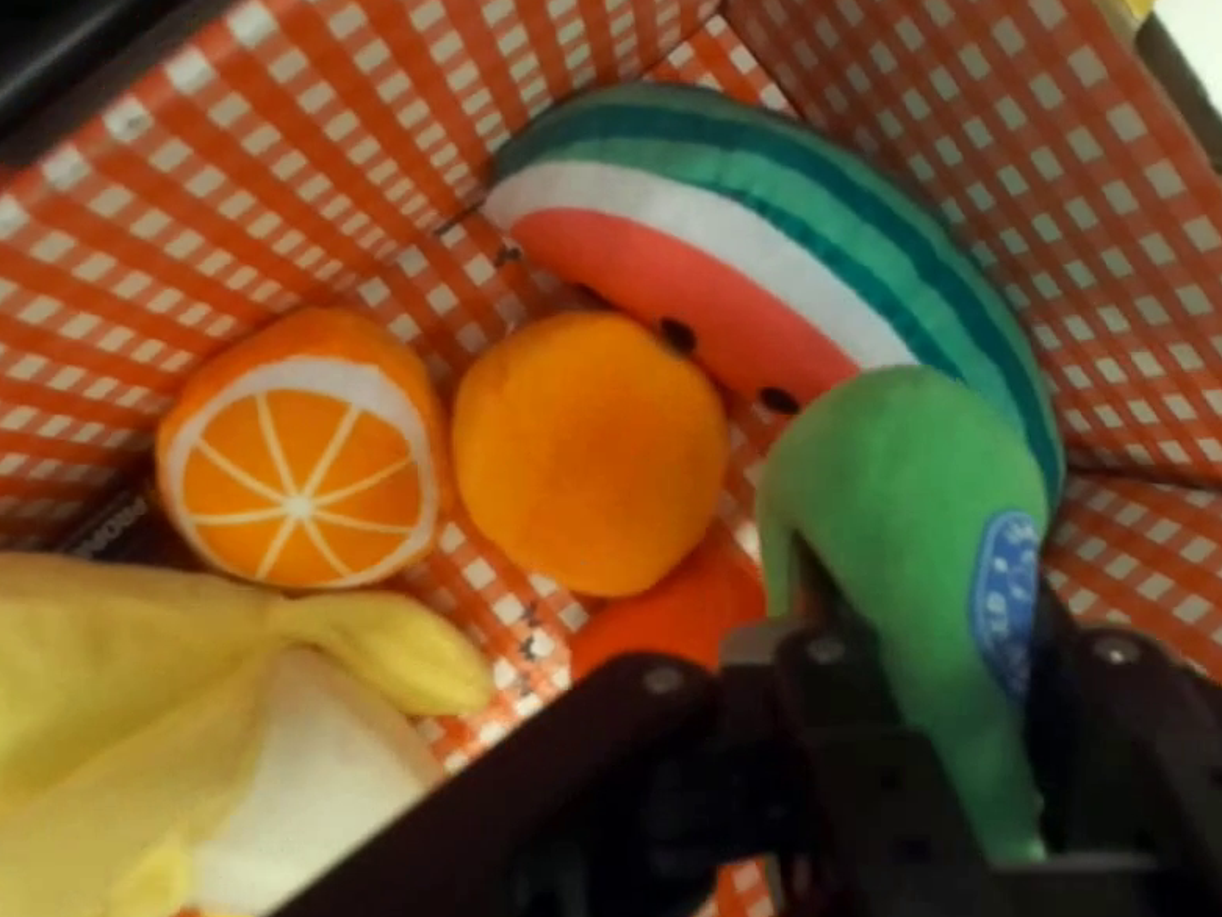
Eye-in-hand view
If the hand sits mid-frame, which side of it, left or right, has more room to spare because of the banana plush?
right
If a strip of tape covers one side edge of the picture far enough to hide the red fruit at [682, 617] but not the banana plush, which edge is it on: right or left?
right
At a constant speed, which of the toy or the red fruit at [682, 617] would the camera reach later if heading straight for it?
the red fruit
